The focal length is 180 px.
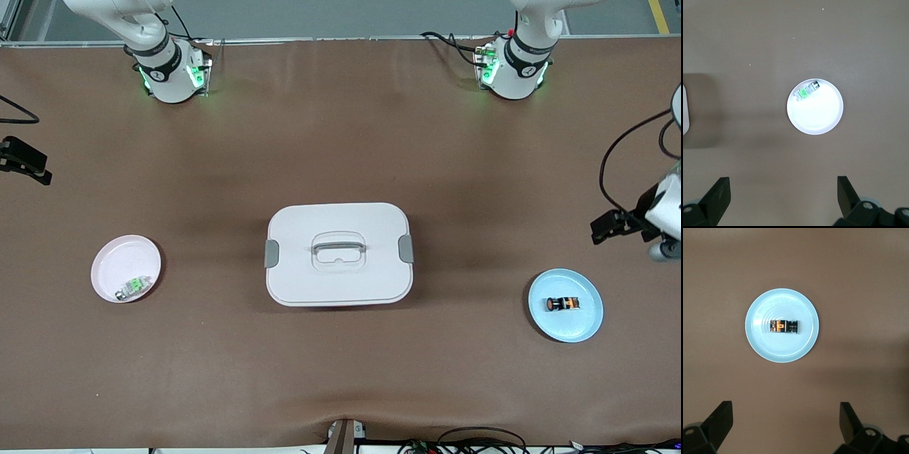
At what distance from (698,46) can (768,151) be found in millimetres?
420

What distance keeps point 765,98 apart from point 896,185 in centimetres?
55.7

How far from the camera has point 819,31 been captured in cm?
58.5

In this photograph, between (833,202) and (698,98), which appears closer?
(698,98)

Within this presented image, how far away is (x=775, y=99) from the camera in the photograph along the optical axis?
612 millimetres

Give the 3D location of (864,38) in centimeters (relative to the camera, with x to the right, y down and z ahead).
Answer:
(22.0, -24.0, 58.7)

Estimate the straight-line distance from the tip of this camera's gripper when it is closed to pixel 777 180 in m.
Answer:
0.519

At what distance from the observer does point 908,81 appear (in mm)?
602

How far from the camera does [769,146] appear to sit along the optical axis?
0.633 metres

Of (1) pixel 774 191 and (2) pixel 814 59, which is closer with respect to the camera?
(2) pixel 814 59

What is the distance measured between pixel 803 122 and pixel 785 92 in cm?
11.8

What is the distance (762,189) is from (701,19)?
0.608 metres

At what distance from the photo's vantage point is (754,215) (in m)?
0.666

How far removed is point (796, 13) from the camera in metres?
0.579

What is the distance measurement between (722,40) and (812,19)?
11.83 inches

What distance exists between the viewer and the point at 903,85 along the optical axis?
0.604 metres

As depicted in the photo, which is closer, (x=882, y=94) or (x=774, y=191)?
(x=882, y=94)

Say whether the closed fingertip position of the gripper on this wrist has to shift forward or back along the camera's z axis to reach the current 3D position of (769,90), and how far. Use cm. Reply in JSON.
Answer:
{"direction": "forward", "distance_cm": 44.6}

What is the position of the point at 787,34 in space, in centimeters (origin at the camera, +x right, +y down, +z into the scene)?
(-2.7, -25.4, 58.6)

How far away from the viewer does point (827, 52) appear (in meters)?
0.593

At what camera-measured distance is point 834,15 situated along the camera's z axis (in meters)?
0.578

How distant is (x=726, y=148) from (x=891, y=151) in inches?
22.68

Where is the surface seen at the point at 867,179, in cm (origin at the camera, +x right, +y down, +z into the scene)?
(25.6, 23.8, 64.5)

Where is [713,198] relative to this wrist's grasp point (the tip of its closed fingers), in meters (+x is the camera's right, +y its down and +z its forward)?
(-0.043, -0.004, -0.044)

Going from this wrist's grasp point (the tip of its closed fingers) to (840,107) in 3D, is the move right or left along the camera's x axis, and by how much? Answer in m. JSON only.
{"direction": "right", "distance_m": 0.160}
